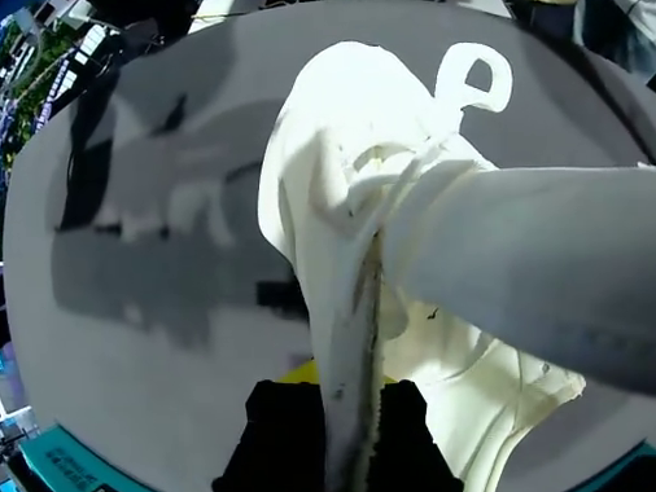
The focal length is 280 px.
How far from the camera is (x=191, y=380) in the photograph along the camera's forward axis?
8.09 inches

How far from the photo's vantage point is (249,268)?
0.660ft

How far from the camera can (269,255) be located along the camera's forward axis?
200 mm

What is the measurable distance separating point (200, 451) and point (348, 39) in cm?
42.8

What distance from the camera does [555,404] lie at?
0.147 meters

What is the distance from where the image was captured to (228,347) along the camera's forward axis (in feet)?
0.660

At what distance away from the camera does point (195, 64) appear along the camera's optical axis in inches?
8.70

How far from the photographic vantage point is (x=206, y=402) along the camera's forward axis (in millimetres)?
203

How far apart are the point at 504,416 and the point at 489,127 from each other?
0.808ft

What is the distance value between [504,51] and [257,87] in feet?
0.799

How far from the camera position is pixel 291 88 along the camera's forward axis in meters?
0.203

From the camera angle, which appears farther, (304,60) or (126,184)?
(126,184)

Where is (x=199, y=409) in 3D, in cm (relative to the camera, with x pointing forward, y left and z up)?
(20.4, 12.5, -15.1)

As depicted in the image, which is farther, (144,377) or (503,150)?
(144,377)

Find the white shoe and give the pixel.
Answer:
[488, 271]

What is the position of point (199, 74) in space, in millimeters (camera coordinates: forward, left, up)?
(219, 136, 176)

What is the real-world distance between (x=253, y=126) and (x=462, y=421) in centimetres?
30.0
